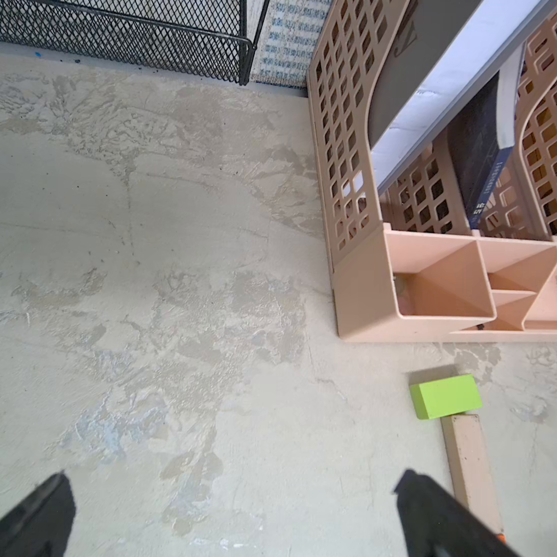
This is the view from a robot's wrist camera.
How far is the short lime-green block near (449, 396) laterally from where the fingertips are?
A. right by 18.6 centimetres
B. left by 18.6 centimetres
A
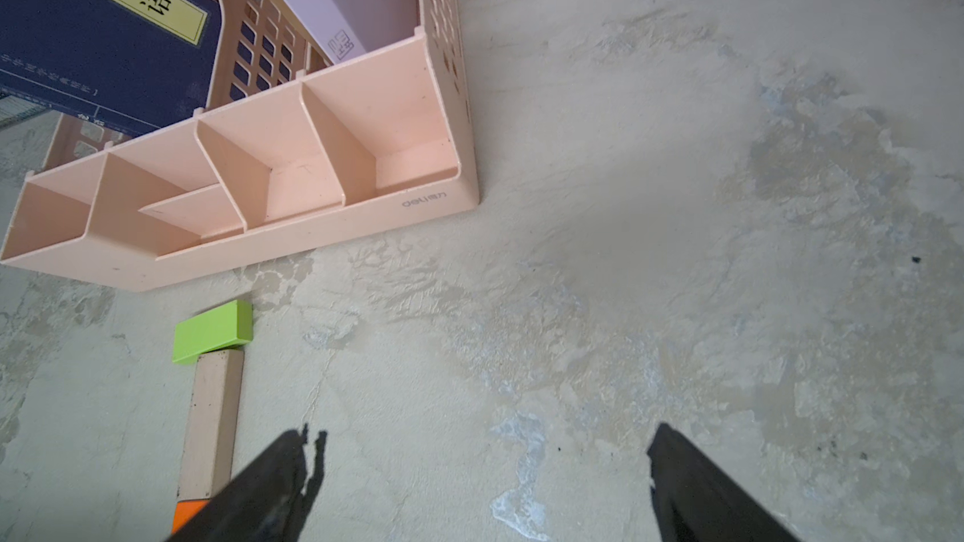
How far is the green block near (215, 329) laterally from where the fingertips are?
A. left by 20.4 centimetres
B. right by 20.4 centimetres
A
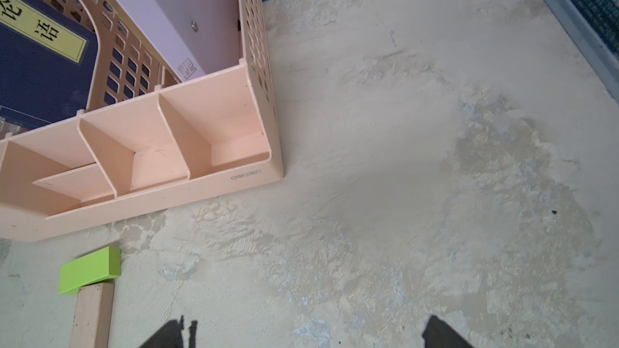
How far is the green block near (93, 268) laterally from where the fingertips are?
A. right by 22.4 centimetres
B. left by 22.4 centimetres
B
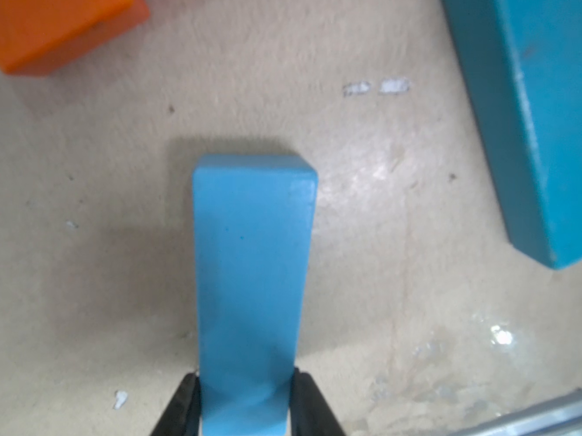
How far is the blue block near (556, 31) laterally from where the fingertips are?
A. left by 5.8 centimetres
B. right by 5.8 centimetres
B
